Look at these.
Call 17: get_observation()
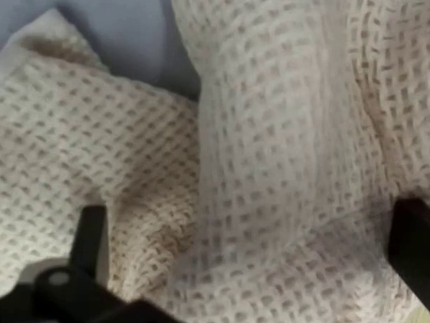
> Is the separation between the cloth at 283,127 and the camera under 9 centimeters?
no
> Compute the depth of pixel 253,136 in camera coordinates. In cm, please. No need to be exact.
13
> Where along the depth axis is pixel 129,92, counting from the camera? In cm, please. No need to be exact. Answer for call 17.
15
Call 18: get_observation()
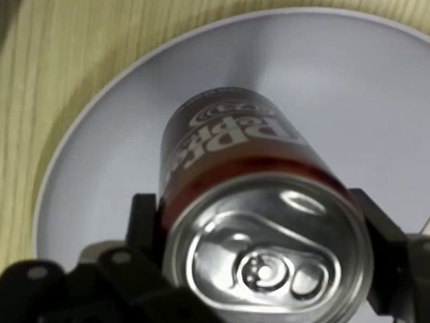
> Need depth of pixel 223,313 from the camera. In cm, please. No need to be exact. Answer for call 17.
14
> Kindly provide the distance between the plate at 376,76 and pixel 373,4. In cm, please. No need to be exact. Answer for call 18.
3
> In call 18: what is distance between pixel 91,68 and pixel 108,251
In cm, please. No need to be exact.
15
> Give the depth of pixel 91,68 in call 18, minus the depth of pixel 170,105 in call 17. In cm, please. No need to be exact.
10
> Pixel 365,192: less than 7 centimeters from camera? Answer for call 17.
no
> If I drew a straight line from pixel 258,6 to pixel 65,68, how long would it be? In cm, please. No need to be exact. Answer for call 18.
10
